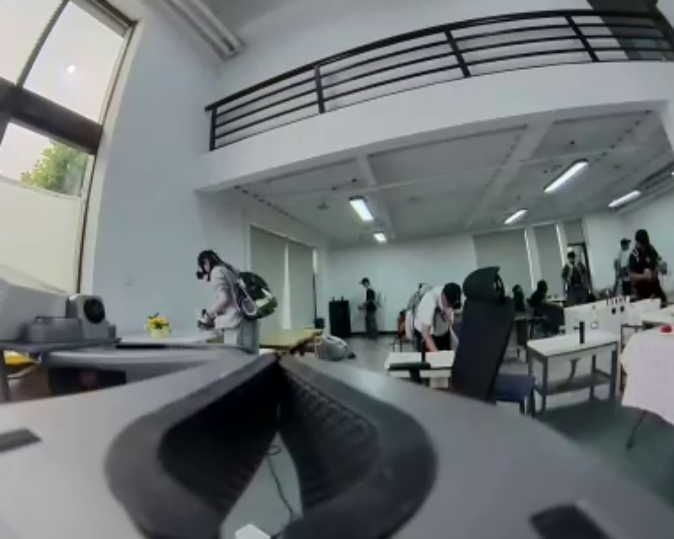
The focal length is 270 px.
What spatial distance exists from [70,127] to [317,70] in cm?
265.4

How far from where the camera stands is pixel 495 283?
125.0 cm

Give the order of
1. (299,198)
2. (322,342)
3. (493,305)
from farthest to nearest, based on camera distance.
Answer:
1. (322,342)
2. (299,198)
3. (493,305)

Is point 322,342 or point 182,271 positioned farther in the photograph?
point 322,342

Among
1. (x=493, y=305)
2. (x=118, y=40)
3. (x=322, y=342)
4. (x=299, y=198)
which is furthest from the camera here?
(x=322, y=342)

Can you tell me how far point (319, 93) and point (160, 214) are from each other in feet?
7.00

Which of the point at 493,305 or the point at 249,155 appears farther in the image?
the point at 249,155

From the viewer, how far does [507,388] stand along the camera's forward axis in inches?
55.46

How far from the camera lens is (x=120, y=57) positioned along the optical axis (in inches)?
70.04

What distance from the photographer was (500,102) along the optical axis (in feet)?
6.29

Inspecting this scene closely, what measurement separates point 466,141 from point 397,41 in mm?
1344

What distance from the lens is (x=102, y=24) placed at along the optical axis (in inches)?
59.53

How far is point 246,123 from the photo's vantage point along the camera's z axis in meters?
2.81

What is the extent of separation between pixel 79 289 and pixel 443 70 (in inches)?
157.78

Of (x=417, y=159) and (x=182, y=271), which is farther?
(x=417, y=159)

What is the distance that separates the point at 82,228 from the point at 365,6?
13.064 ft

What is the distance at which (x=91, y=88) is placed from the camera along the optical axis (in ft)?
5.30

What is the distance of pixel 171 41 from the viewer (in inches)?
85.77

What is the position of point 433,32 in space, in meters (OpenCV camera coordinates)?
(1.154, -2.450, 2.202)

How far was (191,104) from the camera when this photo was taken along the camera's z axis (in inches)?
102.21

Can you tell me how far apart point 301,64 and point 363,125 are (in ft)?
4.37

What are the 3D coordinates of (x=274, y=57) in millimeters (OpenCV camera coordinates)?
(-708, -2689, 2710)

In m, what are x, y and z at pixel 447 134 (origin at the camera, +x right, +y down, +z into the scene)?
(1.028, -1.168, 2.186)
